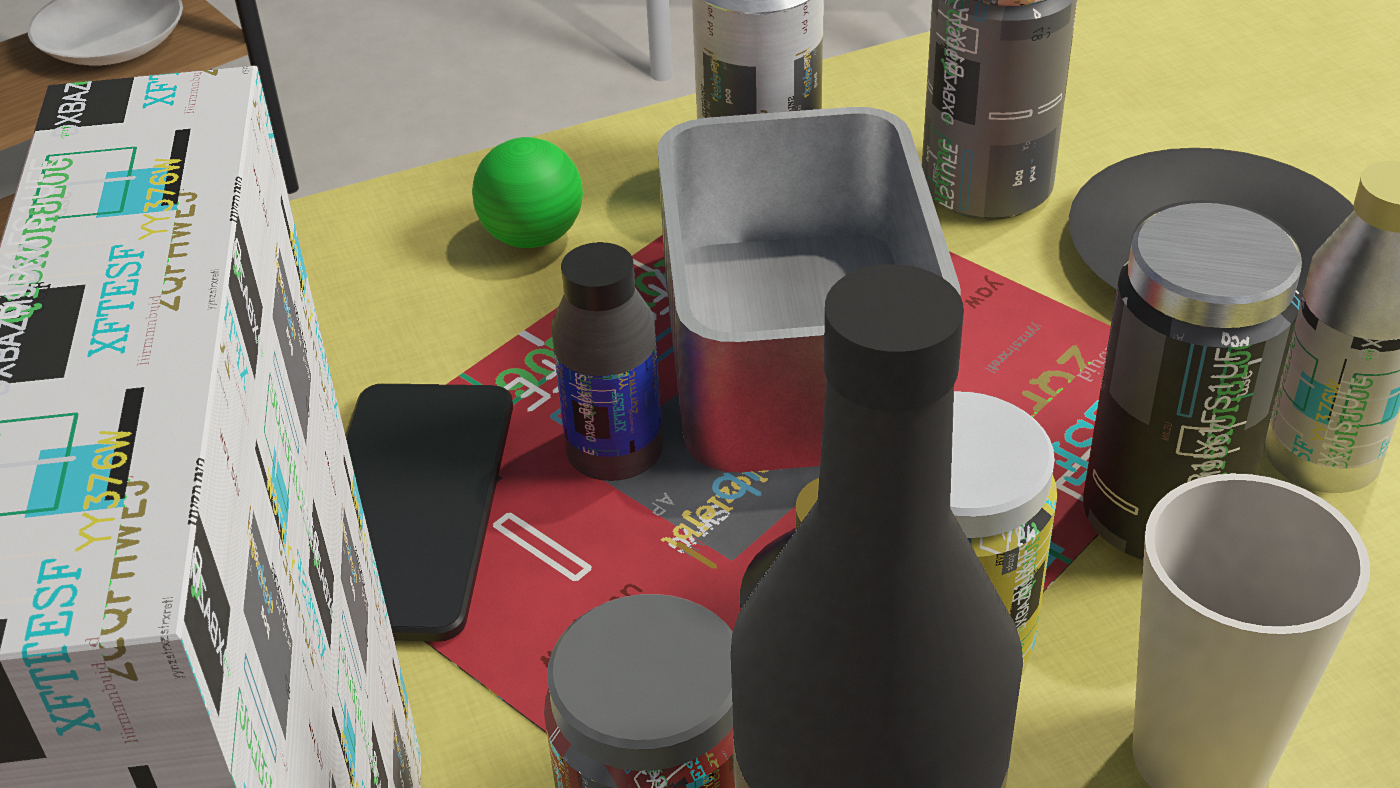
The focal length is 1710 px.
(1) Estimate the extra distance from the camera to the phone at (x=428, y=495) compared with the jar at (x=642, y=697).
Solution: 213 millimeters
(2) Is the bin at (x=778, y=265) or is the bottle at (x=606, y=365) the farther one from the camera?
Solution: The bin
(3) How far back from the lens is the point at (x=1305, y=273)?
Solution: 843 millimeters
